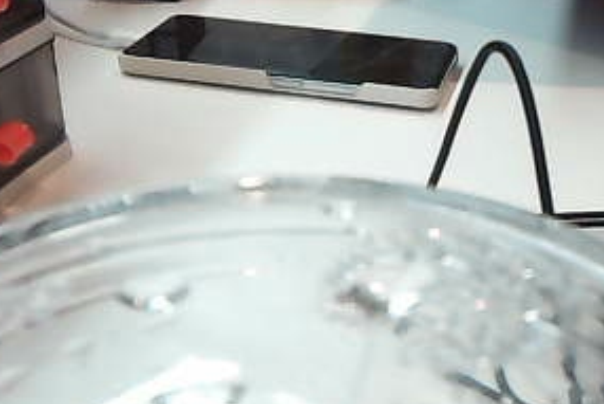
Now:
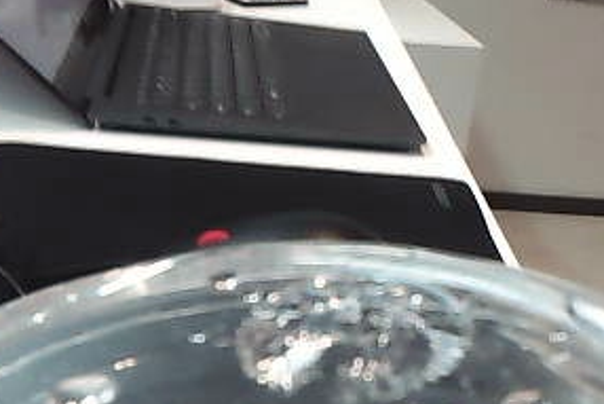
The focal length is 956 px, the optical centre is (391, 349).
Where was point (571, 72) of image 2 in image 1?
out of view
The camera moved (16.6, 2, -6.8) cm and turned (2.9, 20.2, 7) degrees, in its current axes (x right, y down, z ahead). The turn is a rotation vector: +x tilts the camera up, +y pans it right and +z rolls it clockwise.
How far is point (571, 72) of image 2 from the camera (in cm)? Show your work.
Same point in image 1: out of view, so can't triangulate
Depth by eye: about 227.1 cm
